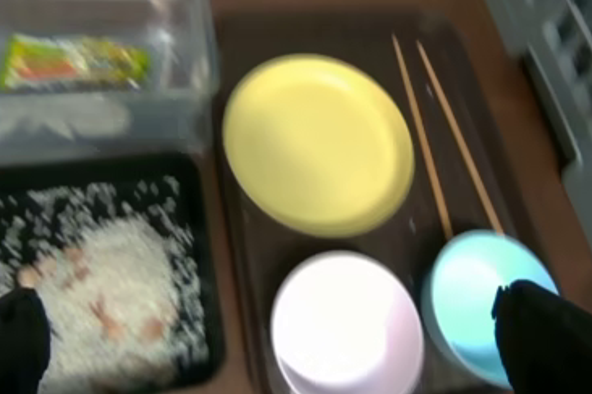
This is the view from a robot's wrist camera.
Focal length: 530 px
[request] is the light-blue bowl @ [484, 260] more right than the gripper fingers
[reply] yes
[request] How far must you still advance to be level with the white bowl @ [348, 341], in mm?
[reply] 234 millimetres
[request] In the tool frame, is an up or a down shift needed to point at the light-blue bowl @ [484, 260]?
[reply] down
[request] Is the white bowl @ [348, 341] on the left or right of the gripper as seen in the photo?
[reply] right
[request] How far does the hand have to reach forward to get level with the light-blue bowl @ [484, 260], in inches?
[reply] 12.0 inches
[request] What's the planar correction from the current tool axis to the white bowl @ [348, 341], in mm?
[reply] right by 66 millimetres, down by 271 millimetres
